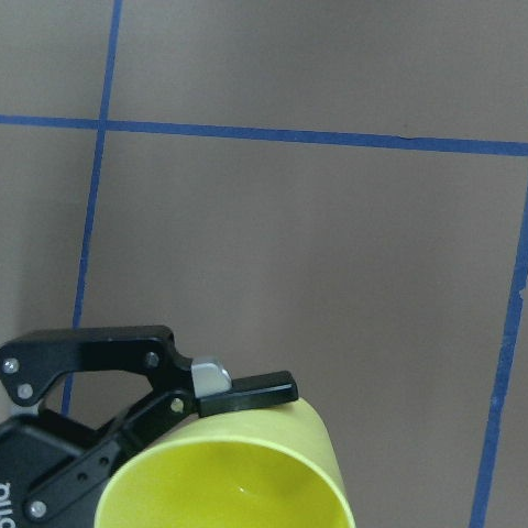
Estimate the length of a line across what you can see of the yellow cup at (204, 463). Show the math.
Real size: about 6.4 cm
Edges: (127, 463), (337, 463)
Apparent size = 337 - 127 = 210 px
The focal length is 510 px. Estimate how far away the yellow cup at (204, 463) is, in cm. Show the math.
Distance from the camera = focal length * real size / apparent size = 510 * 6.4 / 210 = 15.5 cm
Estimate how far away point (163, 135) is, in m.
0.471
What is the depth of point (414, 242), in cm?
39.2
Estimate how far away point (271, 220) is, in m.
0.433
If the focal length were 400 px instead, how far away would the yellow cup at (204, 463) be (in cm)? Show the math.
Distance from the camera = focal length * real size / apparent size = 400 * 6.4 / 210 = 12.2 cm
